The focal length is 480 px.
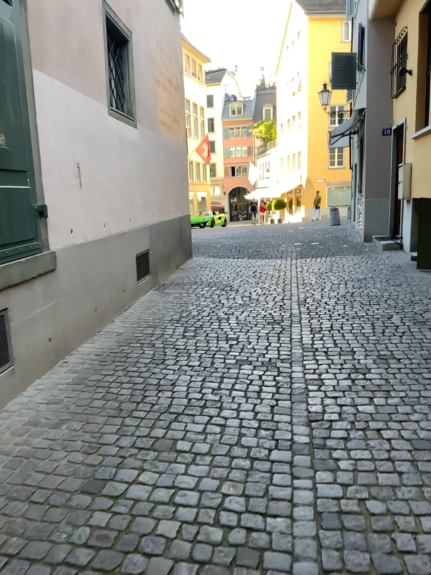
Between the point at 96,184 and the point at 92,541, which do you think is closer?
the point at 92,541

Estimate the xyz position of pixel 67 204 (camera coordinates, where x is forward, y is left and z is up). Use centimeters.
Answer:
(397, 122, 64)

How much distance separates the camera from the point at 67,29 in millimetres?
4020

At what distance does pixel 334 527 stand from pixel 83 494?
106cm

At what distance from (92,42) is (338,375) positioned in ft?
12.6

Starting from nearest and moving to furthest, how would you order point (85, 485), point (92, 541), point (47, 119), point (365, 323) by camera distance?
point (92, 541), point (85, 485), point (47, 119), point (365, 323)

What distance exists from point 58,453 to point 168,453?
0.55 meters

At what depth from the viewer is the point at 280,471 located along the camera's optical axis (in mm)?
2242

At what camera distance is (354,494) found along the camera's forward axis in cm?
205

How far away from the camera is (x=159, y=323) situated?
4754 millimetres

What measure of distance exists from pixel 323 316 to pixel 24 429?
317 cm

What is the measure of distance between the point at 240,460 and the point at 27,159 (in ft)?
7.50

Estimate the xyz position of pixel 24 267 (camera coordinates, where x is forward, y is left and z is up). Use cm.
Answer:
(319, 126, 9)

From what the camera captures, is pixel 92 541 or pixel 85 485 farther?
pixel 85 485

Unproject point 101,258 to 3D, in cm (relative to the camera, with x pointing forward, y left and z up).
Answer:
(478, 113, 23)

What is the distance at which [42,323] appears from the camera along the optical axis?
3471 millimetres

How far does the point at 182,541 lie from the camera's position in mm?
1798

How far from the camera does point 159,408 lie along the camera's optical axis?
9.53 ft

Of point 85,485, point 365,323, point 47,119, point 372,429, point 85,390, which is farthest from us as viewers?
point 365,323

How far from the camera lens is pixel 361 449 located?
2.39 meters

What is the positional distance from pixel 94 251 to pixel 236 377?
2002 millimetres

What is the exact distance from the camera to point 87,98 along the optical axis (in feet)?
14.7

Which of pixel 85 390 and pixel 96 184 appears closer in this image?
pixel 85 390
